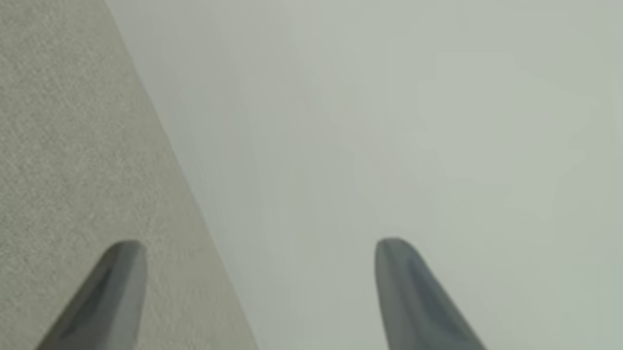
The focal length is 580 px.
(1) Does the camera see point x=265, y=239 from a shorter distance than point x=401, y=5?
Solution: Nope.
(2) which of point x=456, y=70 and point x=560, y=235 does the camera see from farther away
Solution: point x=560, y=235
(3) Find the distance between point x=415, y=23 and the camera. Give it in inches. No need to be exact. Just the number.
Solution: 24
